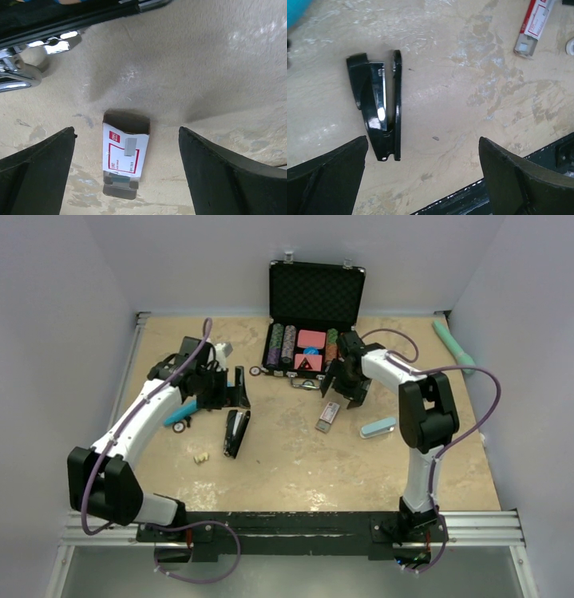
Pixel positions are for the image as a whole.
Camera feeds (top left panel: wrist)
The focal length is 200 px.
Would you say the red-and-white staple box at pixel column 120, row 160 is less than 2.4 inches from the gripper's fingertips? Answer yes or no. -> yes
